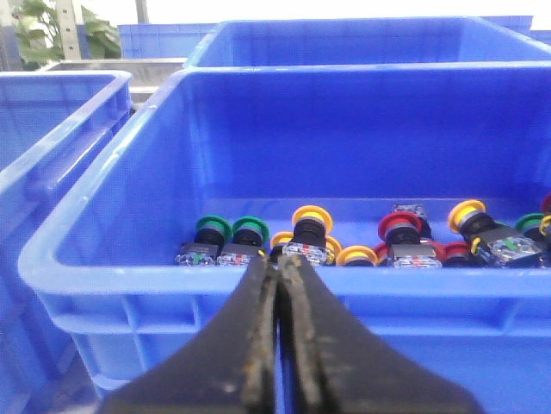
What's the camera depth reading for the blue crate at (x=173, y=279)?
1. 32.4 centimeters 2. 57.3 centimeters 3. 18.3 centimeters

3

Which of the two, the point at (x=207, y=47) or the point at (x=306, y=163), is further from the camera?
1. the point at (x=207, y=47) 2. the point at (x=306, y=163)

1

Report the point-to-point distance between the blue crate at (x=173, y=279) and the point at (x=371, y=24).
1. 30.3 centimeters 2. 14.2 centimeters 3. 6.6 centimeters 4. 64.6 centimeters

4

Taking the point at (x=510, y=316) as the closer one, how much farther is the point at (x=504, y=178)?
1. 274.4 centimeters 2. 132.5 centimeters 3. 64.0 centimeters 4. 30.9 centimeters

4

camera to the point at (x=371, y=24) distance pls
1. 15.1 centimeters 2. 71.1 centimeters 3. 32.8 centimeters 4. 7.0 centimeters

2

